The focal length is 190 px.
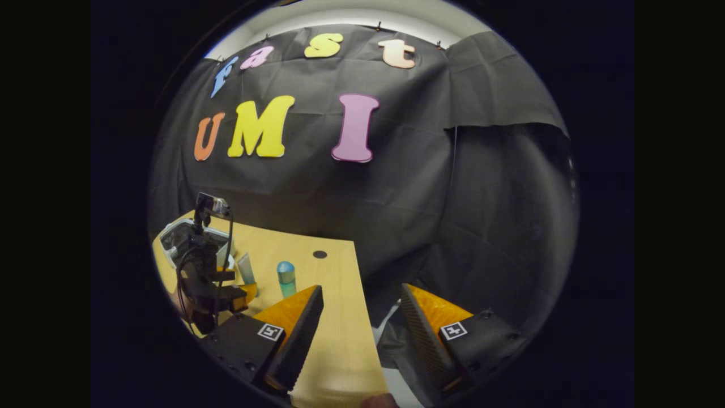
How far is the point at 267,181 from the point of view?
74.2cm

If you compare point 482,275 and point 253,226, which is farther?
point 253,226

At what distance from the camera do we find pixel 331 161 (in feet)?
2.382

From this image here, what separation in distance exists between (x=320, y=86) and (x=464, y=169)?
2.520 feet

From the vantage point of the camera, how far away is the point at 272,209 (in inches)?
31.11

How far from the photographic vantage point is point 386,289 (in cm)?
100.1

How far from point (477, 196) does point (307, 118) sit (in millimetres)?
799

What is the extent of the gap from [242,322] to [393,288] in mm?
1041

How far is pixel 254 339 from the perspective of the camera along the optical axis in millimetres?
56

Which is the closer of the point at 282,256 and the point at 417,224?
the point at 282,256

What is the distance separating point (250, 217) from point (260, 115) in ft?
1.823

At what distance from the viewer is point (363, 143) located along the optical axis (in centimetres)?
70.0

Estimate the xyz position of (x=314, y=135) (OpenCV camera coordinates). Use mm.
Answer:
(-182, -401, 676)

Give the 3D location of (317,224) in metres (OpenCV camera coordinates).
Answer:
(-0.186, 0.013, 0.821)

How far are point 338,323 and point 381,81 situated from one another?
1023mm

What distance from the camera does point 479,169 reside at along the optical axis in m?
0.642

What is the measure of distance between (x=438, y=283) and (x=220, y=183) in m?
1.228

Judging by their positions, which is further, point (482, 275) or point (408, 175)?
point (408, 175)

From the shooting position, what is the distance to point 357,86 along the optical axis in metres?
0.608

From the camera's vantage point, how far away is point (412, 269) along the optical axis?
0.966 m

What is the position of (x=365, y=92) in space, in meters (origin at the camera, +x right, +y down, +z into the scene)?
(0.025, -0.626, 0.621)
